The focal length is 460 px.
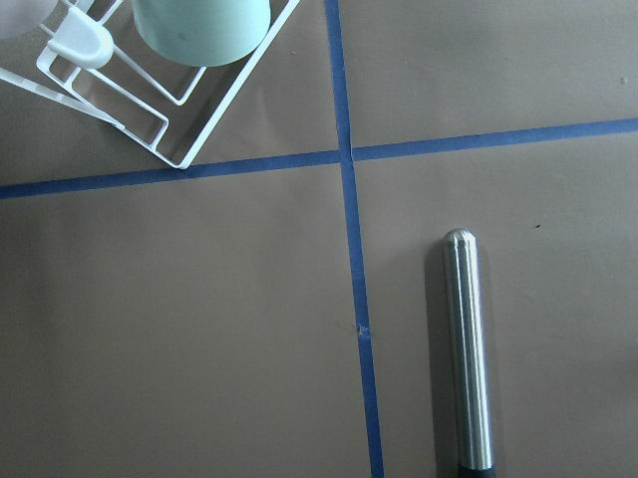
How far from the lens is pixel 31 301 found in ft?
1.189

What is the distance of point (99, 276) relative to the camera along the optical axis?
0.360m

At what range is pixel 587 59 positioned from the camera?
33.8 cm

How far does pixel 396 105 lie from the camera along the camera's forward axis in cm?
34.5

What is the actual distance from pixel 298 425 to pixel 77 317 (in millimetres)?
192

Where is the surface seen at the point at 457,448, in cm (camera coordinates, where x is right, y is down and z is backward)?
(10.6, 16.0, -35.7)

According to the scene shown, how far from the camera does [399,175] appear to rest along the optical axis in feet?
1.141

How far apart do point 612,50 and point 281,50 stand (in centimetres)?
24.3

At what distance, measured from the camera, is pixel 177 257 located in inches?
14.05

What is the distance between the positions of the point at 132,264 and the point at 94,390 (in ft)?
0.346

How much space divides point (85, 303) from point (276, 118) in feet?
0.678

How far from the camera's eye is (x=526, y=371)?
0.352m

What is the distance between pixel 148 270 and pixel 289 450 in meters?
0.178

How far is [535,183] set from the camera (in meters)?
0.345

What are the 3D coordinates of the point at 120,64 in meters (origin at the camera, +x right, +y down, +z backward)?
(-0.150, -0.134, -0.349)

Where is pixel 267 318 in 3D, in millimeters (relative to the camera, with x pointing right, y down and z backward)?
(-40, 59, -357)

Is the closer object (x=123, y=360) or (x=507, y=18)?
(x=507, y=18)

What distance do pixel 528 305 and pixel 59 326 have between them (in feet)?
1.189

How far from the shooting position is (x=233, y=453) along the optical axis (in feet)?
1.193
